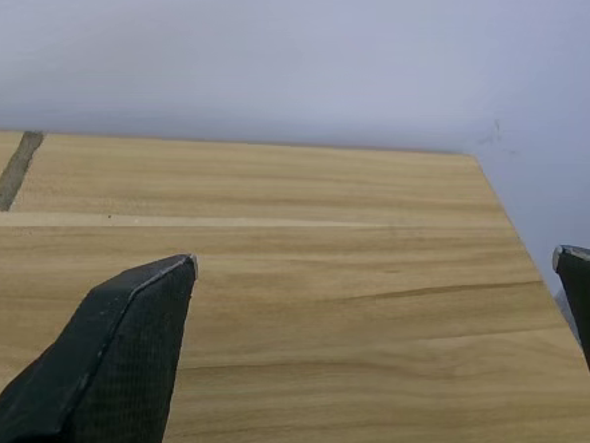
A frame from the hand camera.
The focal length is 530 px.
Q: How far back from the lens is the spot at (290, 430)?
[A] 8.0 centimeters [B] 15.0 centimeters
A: B
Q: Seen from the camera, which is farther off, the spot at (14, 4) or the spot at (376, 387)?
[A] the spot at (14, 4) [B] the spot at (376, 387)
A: A
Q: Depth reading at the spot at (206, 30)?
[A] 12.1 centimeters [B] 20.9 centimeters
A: B
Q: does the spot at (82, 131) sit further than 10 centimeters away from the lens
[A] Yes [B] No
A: A
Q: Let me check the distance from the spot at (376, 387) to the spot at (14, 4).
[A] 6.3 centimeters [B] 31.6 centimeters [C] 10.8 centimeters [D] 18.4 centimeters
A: D
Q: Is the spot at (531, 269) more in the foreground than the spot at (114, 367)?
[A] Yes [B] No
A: B
